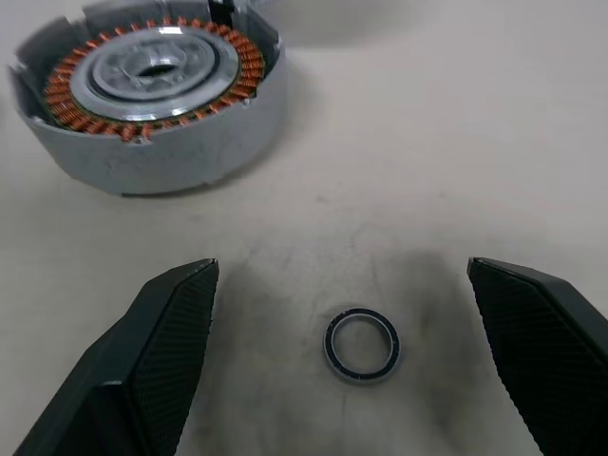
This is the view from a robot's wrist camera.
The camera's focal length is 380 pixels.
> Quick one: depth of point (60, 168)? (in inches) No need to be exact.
about 5 inches
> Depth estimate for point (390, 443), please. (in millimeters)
about 86 millimeters
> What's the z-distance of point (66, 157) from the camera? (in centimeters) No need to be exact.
about 11 centimeters
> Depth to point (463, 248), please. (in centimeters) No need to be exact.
about 11 centimeters
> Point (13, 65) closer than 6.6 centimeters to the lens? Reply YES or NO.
NO
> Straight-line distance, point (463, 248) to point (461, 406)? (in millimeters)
about 45 millimeters
